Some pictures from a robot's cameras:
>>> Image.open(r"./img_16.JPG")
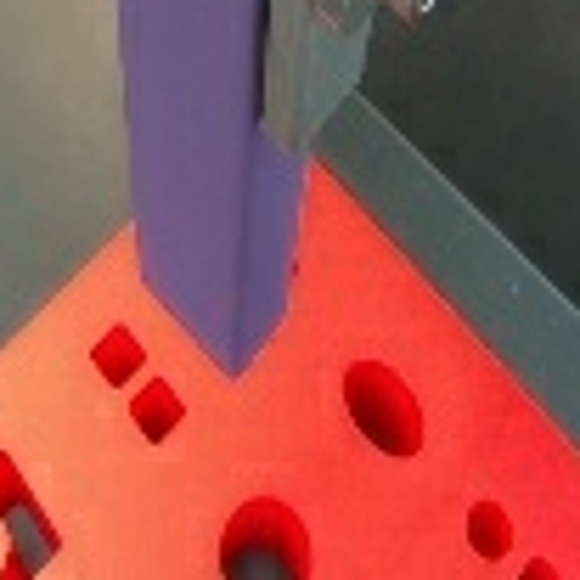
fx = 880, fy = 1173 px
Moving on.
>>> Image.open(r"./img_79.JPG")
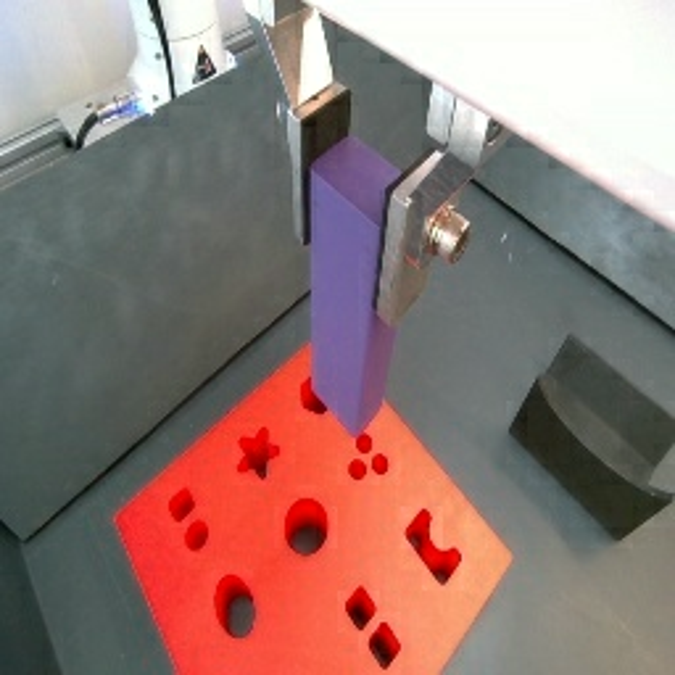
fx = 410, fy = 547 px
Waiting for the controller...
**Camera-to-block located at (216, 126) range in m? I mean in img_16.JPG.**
0.146 meters

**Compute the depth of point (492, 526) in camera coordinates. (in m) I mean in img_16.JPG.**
0.370 meters

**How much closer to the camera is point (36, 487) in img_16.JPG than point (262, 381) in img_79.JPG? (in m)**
0.111 meters

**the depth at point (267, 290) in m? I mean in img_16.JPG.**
0.187 meters

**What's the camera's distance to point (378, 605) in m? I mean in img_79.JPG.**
0.305 meters

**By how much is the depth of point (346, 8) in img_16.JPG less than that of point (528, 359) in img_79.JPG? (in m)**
0.355 meters

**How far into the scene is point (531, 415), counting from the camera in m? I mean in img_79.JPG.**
0.394 meters

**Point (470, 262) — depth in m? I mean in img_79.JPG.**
0.544 meters

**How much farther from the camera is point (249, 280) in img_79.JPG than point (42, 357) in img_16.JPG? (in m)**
0.103 meters

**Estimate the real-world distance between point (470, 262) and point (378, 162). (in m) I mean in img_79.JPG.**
0.440 meters

